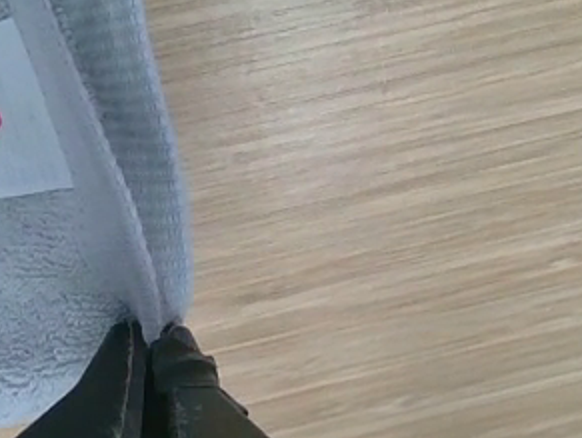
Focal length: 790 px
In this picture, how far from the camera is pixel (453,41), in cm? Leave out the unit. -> 18
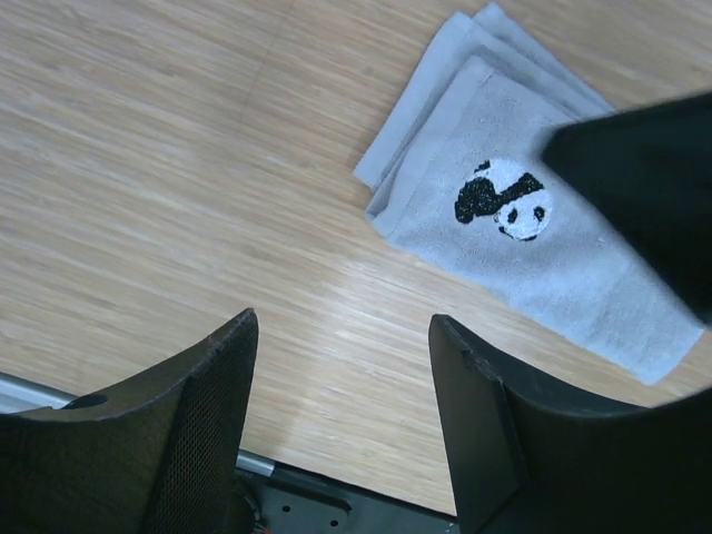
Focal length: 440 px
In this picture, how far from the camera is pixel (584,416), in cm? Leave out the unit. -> 6
